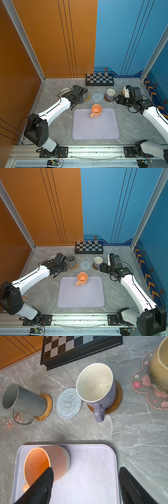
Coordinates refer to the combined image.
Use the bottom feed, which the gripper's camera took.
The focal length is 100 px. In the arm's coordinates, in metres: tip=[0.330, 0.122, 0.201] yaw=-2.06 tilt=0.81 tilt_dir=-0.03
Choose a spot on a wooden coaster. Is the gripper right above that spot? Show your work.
Wooden coaster: pixel (119, 395)
Where the gripper would land: (114, 453)
Offset right in the image ≈ 0.024 m
Offset up in the image ≈ 0.143 m
Image right, in the arm's axes = (cos(yaw), sin(yaw)) = (cos(-2.06), sin(-2.06)) = (-0.470, -0.883)
Image up, in the arm's axes = (-sin(yaw), cos(yaw)) = (0.883, -0.470)
Move = offset right · image right + offset up · image up = 0.024 · (-0.470, -0.883) + 0.143 · (0.883, -0.470) = (0.115, -0.088) m
New position = tip + move = (0.330, 0.122) + (0.115, -0.088) = (0.445, 0.034) m
Distance to move = √(0.115² + (-0.088)²) = 0.145 m
Lined up (within 0.02 m)? 0.145 ≥ 0.02, so no
